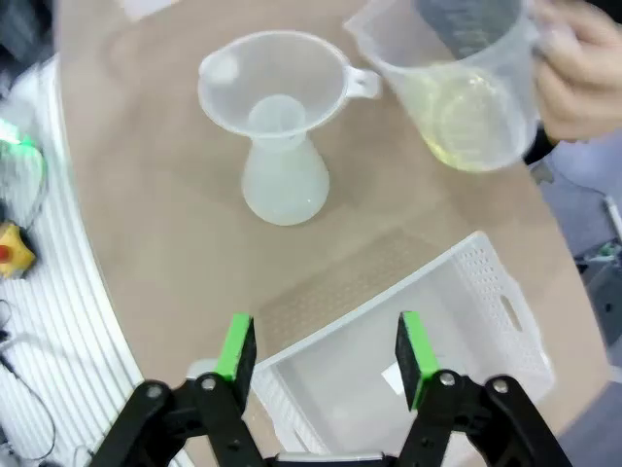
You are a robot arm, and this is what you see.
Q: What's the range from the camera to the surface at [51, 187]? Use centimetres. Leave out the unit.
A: 57.1
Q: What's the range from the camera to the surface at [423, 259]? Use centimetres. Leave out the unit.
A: 41.8
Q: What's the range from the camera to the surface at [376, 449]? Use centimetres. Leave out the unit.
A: 37.2
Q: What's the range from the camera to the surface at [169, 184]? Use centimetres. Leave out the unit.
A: 43.1
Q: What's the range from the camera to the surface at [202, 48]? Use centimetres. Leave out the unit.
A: 46.8
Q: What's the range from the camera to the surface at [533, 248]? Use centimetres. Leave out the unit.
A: 42.4
